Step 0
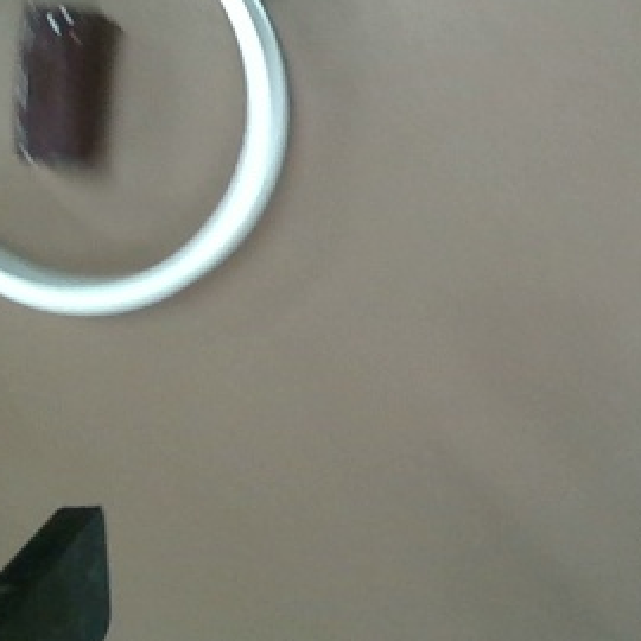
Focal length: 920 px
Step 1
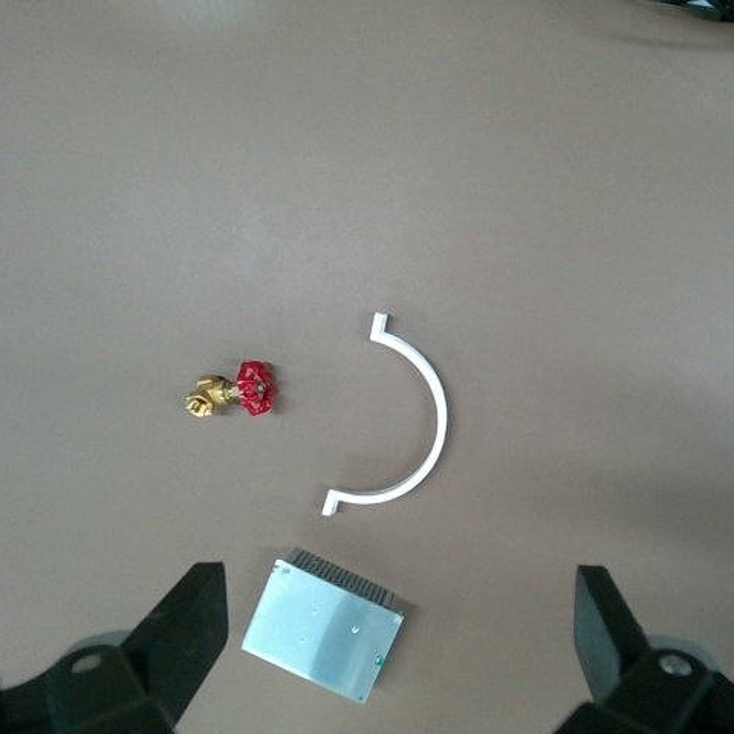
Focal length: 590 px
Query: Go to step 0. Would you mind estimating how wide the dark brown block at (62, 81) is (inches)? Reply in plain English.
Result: Approximately 1.5 inches.
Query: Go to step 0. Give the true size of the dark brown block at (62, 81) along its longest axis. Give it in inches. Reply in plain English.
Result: 2.5 inches or so.
